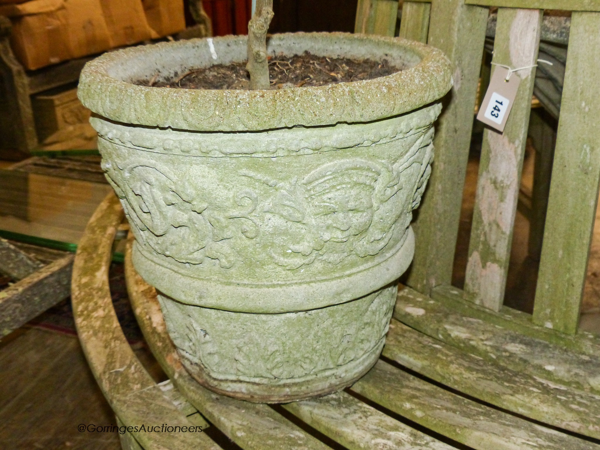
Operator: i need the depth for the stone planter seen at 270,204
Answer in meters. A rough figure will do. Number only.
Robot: 1.0
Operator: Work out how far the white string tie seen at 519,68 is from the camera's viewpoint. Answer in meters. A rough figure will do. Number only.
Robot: 1.2
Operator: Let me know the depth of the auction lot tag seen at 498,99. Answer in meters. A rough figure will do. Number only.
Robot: 1.2
